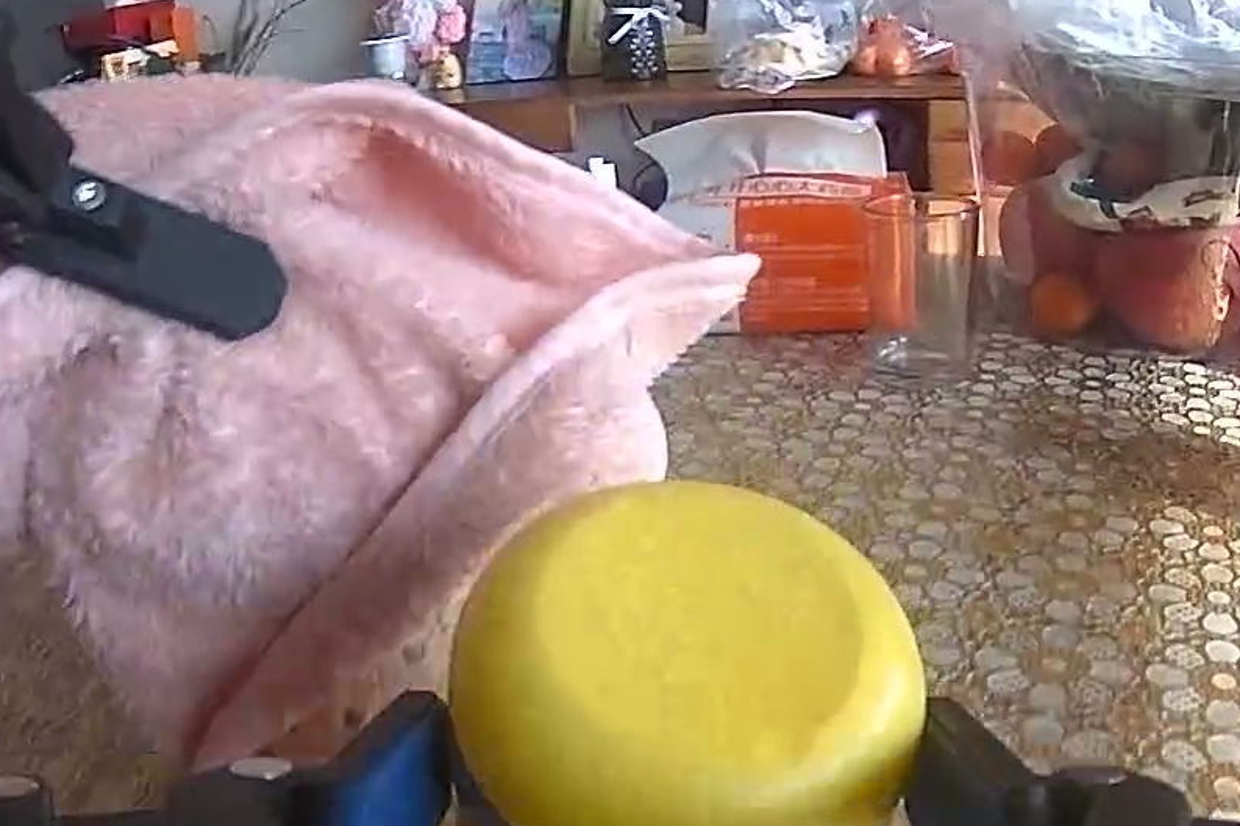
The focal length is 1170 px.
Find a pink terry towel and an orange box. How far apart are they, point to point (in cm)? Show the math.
Pink terry towel: pixel (253, 514), depth: about 18.4 cm
Orange box: pixel (800, 225), depth: about 57.2 cm
Gap across the image: about 17.7 cm
Depth gap = 57.2 - 18.4 = 38.8 cm
Distance = sqrt(gap across the image^2 + depth gap^2) = sqrt(17.7^2 + 38.8^2) = 42.6 cm
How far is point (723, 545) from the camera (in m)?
0.12
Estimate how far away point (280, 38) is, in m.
2.38
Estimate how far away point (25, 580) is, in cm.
40.3
